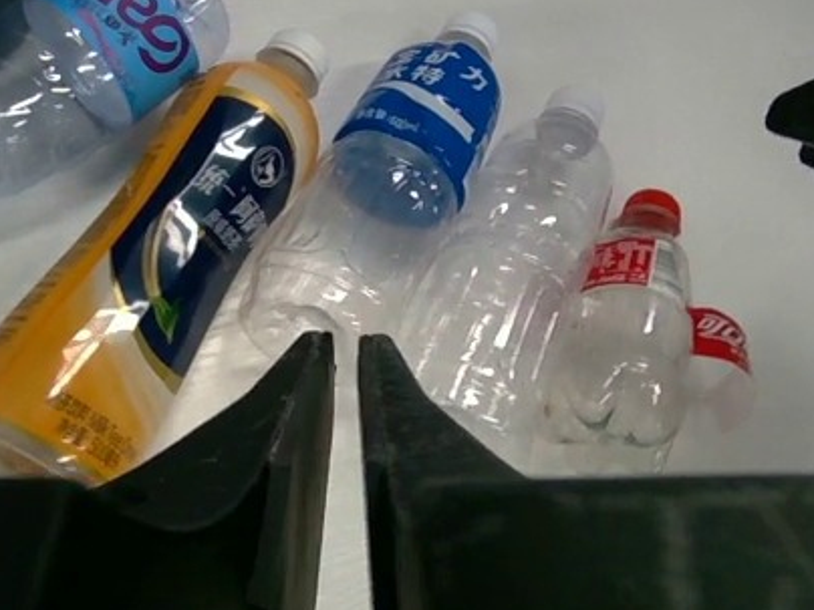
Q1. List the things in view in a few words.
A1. Plastic bottles, dark gripper fingers, white surface

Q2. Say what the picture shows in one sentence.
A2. Several plastic bottles lie on a white surface in front of a dark gripper.

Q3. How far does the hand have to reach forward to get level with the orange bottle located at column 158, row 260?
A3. 89 millimeters

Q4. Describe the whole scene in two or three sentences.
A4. A row of plastic bottles lies at a slant across a white surface. Most are clear, some with blue or red labels, while one on the left is orange-yellow with a dark blue label. The dark fingers of a gripper reach in from the bottom of the view.

